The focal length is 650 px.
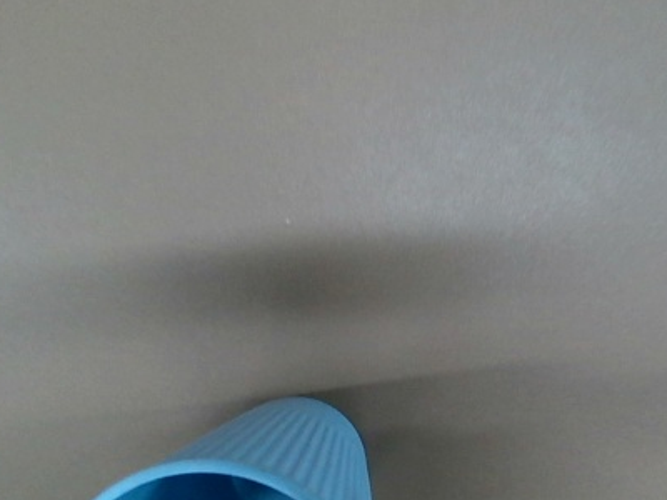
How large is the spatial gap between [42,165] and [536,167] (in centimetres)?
19.0

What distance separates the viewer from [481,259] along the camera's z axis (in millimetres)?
244

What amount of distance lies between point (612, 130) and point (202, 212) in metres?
0.159

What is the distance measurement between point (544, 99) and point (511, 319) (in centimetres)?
8.4

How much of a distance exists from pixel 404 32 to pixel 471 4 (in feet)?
0.087

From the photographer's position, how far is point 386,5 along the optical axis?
244 mm

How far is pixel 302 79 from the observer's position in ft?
0.820

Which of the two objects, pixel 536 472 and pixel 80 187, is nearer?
pixel 536 472

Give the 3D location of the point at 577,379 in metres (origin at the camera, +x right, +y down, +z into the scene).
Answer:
(0.095, 0.050, 0.240)

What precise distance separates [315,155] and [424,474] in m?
0.133

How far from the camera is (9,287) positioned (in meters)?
0.271

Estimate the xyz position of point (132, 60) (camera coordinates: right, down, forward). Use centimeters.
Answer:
(-7.5, -7.1, 25.9)

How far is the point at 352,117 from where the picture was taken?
9.76 inches

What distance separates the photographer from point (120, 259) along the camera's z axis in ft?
0.866

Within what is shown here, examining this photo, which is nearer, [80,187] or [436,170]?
[436,170]

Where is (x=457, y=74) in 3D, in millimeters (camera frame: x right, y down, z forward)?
(47, -66, 241)

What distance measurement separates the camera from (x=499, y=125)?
240mm

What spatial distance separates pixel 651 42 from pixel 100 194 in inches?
8.52

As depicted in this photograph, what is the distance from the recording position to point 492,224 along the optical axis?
24.2cm

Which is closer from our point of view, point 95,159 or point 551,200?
point 551,200

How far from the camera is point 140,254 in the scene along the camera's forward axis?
26.3cm
